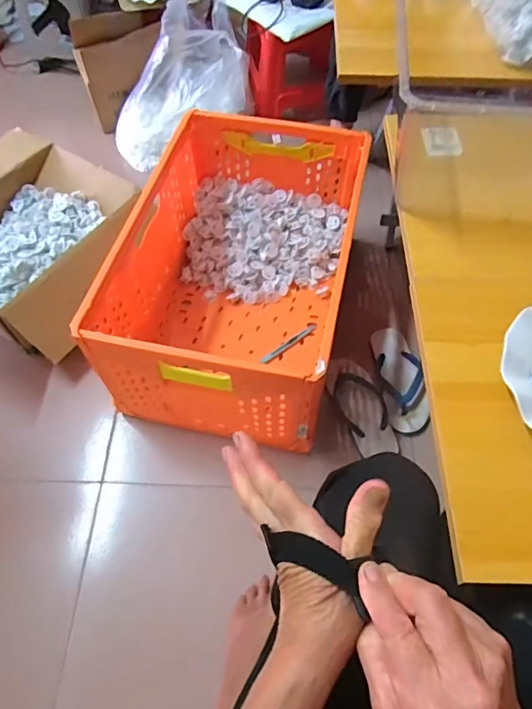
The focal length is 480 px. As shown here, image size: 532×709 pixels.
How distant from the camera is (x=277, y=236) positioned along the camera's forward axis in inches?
44.25

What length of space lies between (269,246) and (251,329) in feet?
0.665

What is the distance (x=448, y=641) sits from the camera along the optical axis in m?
0.252

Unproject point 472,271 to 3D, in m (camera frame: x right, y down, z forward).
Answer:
(0.223, -0.090, 0.517)

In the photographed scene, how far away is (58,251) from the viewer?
103.7 cm

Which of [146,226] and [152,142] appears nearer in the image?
[146,226]

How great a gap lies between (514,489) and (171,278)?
33.88 inches

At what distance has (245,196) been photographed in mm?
1140

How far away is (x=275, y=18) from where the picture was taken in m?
1.269

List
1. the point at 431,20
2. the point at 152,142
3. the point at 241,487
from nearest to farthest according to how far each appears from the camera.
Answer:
the point at 241,487 < the point at 431,20 < the point at 152,142

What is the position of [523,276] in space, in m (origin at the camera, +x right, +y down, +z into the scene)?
(0.283, -0.086, 0.526)

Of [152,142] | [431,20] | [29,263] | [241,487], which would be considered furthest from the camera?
[152,142]

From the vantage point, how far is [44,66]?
1.613 m

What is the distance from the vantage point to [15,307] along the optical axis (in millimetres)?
938

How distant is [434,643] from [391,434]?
27.93 inches

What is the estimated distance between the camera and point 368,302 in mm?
1138

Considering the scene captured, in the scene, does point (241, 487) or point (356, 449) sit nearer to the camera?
point (241, 487)

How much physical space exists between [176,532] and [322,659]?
62.2cm

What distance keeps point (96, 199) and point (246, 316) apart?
460 millimetres

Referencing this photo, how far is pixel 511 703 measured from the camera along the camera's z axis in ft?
0.846

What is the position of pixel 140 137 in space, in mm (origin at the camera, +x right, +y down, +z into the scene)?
(-360, -625, 1374)

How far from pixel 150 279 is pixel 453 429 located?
73.0cm

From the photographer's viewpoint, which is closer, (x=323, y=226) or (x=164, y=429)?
(x=164, y=429)
